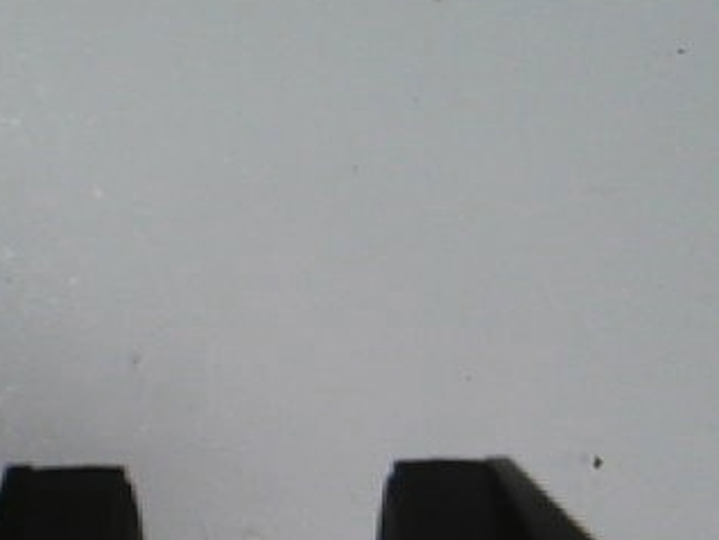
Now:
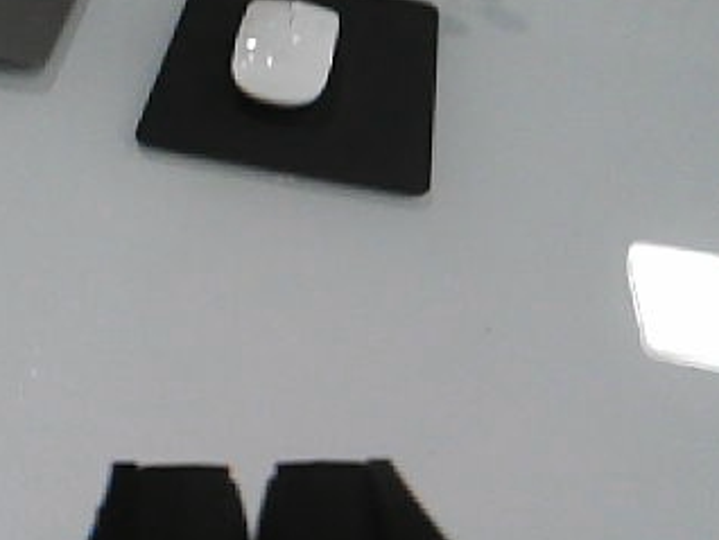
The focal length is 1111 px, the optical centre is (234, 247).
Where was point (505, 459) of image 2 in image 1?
[441, 178]
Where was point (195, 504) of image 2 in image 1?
on the gripper
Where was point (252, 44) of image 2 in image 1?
out of view
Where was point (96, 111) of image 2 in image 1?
out of view
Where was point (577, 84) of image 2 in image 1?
out of view
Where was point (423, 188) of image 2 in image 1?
out of view
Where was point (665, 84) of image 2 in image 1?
out of view
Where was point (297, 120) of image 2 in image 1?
out of view
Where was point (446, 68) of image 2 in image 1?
out of view
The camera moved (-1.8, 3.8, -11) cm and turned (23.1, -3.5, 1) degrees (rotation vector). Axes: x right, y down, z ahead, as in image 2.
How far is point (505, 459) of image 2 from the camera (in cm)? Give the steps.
In image 1: (441, 178)
Lens distortion: small
Without the rotation = (441, 178) rotated by (-23.1, 3.5, -1) degrees = (530, 639)
Shift in y = 639 - 459 = 180 px
Pixels from centre = 639 - 247 = 392 px
Depth = (focal length · move down - pixels from centre · move ahead) / shift = (1111 · 3.8 - 392 · (-11)) / 180 = (4221.8 - (-4312)) / 180 = 8533.8 / 180 = 47.4 cm
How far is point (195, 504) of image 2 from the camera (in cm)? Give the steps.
In image 1: it moves with the camera, so can't triangulate
Estimated depth ≈ 10.7 cm
